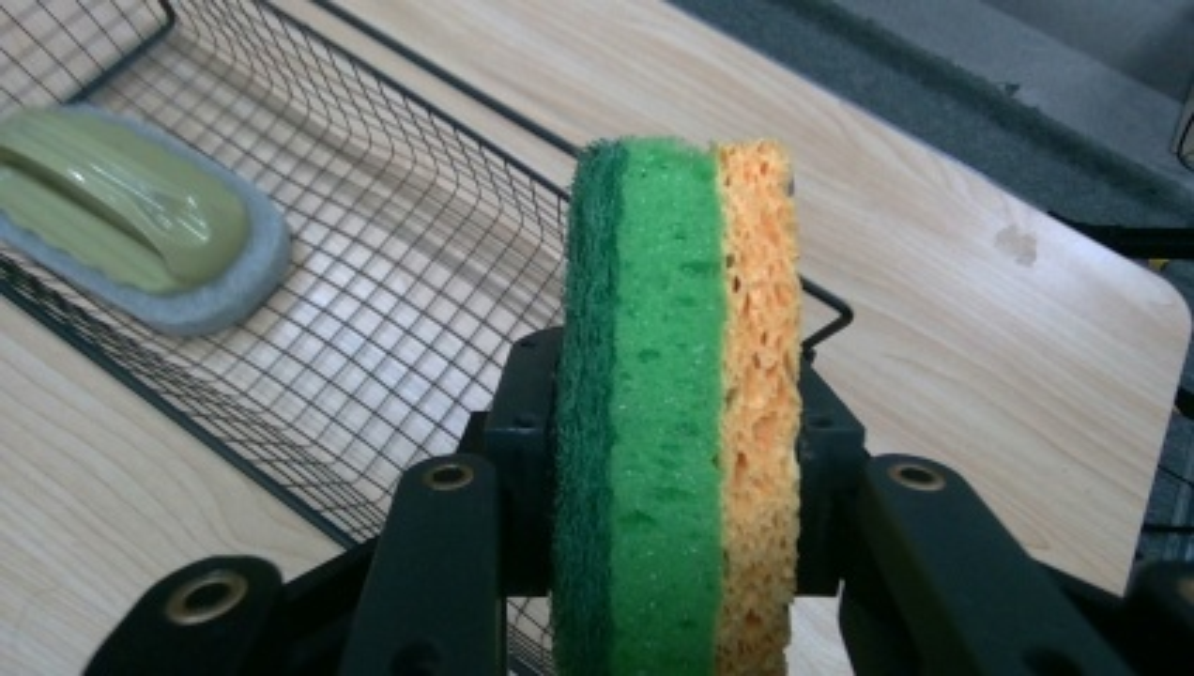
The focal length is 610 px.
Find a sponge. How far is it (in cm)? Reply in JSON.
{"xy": [195, 305], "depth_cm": 26.6}
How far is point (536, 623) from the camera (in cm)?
25.5
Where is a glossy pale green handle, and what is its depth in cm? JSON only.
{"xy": [150, 195], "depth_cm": 25.8}
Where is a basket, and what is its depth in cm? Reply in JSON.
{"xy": [330, 392], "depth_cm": 28.0}
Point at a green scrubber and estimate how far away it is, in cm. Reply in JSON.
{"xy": [635, 587], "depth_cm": 6.1}
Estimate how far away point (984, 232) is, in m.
0.345
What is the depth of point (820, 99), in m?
0.366
